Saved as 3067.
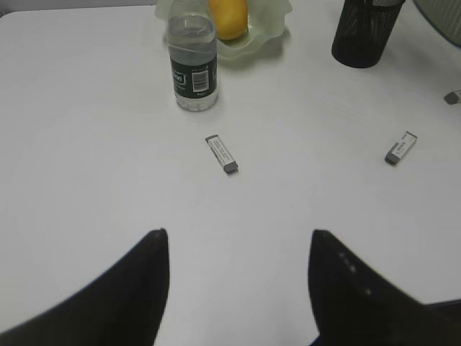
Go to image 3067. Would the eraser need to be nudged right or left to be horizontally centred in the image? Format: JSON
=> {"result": "left"}
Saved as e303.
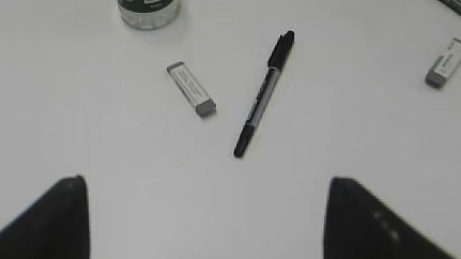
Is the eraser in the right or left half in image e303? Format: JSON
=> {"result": "right"}
